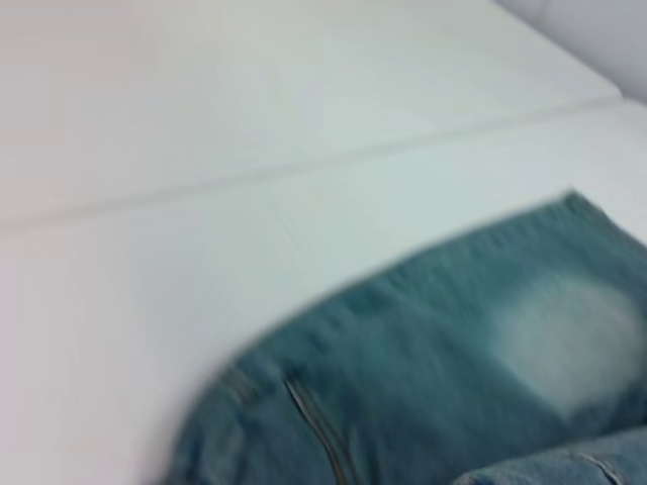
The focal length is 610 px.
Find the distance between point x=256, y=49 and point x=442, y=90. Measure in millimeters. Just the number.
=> 214
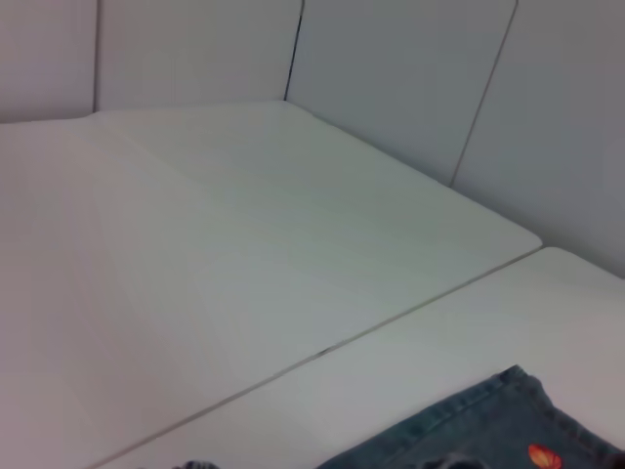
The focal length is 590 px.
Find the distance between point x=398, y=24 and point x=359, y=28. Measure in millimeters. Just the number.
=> 79
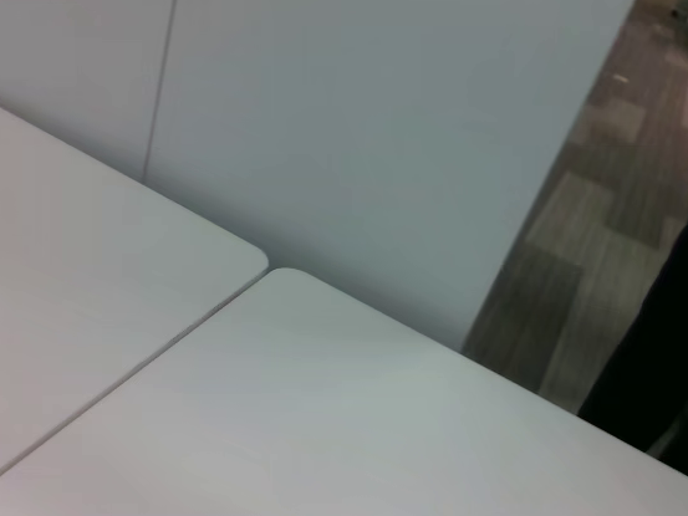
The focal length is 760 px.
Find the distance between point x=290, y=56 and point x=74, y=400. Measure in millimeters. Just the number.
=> 361
